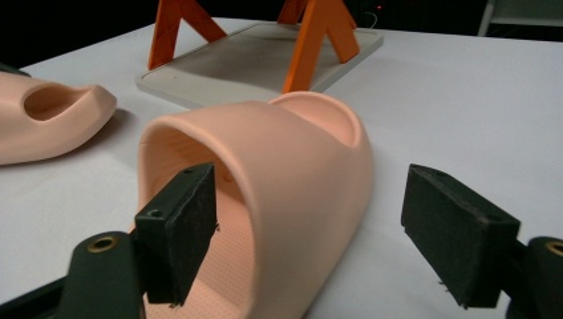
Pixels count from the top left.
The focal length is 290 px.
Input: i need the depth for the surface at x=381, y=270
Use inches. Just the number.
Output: 5.9
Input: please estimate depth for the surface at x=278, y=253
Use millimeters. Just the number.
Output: 108
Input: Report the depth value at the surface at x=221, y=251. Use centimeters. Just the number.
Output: 16.7
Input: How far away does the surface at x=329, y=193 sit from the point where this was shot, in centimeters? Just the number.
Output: 13.5
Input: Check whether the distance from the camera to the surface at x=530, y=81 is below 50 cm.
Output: yes
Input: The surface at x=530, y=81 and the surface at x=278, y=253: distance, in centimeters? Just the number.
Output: 31.0
